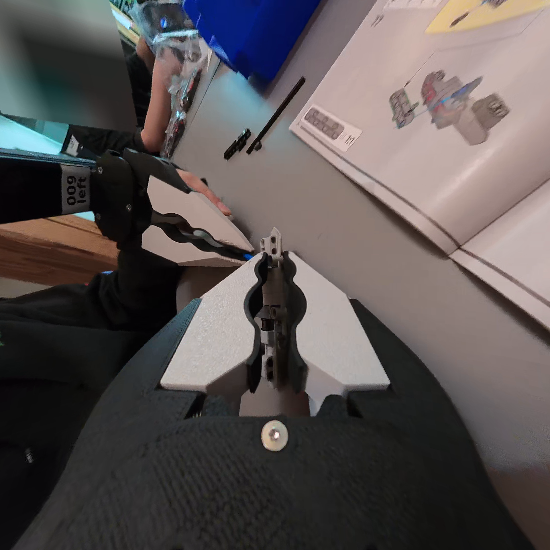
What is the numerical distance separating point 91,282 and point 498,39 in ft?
1.720

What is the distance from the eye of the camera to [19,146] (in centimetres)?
345.4

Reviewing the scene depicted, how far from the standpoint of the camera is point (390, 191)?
117 millimetres

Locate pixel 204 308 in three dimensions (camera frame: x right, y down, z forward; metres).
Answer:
(-0.027, 0.013, 0.089)

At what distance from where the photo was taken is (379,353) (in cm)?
7.2

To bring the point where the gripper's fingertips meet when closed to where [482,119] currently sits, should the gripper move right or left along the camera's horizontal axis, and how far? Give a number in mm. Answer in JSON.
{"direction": "right", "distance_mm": 84}

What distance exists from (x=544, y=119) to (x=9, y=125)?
5.984m

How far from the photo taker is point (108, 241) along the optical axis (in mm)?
761

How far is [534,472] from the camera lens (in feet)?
0.237

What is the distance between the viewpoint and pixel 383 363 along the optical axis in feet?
0.228

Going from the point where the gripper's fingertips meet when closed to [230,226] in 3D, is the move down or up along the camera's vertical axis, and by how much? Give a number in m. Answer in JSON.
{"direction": "up", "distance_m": 0.022}

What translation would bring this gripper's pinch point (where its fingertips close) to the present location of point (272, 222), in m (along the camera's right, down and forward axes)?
(-0.003, -0.034, 0.059)

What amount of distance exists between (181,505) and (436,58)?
0.211 meters

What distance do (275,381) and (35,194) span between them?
20.9 centimetres

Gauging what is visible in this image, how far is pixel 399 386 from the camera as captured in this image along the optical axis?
6.3cm

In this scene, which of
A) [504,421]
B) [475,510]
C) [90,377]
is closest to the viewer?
[475,510]

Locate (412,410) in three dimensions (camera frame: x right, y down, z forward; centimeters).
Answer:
(3.5, 3.4, 5.8)

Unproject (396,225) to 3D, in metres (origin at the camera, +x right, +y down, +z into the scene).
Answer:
(0.066, -0.027, 0.126)

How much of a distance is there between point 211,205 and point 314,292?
12.3 centimetres

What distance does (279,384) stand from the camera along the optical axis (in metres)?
0.151

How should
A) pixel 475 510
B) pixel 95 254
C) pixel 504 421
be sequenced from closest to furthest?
1. pixel 475 510
2. pixel 504 421
3. pixel 95 254

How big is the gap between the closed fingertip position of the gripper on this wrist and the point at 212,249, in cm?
5.8

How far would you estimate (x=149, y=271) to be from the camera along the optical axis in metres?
0.330

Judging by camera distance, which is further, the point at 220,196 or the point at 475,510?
the point at 220,196

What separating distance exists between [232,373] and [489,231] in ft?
0.366

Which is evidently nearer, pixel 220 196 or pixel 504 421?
pixel 504 421

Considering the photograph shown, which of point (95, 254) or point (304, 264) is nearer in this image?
point (304, 264)
